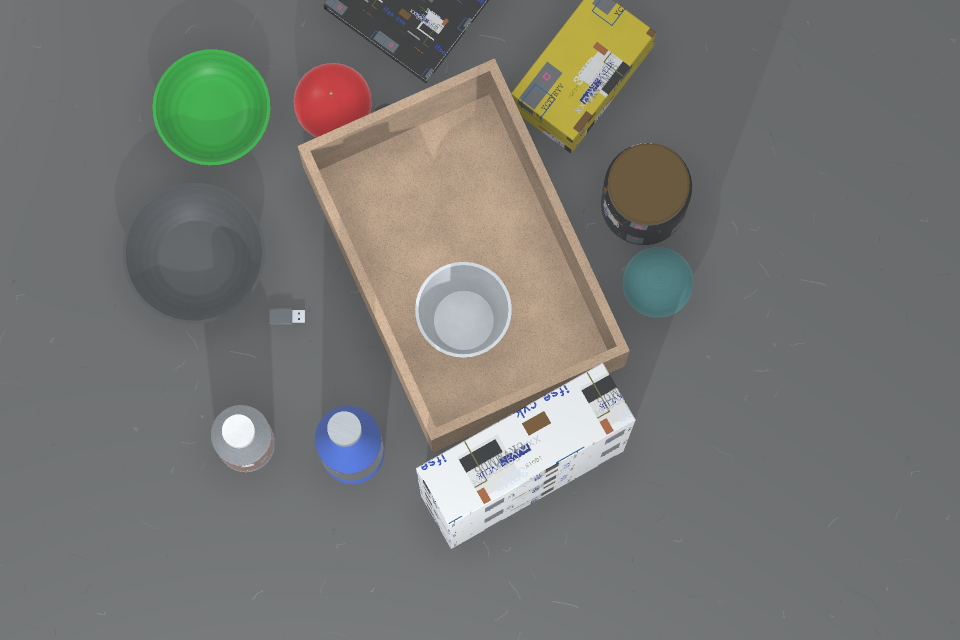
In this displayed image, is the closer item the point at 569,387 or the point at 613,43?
the point at 569,387

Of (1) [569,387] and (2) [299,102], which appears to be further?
(2) [299,102]

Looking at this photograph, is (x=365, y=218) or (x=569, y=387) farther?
(x=365, y=218)

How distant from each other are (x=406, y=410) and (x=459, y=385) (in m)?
0.055

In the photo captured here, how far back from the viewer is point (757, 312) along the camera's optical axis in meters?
3.689

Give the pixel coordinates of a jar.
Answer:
[646, 193]

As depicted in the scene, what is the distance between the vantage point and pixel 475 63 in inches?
146.44

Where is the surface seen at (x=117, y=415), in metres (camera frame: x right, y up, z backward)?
(-0.343, -0.090, -3.676)

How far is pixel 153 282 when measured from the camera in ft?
12.075

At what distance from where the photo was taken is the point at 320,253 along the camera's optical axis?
3.696 m

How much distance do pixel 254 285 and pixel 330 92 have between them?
19.6cm

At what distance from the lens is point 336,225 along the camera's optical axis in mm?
3578

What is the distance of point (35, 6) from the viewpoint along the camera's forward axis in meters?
3.727

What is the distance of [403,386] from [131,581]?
315 millimetres

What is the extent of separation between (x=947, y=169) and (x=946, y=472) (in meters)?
0.290

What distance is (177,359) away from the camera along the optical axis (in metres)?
3.683

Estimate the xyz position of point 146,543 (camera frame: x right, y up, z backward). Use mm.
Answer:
(-314, -211, -3661)

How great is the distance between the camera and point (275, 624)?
3651 mm
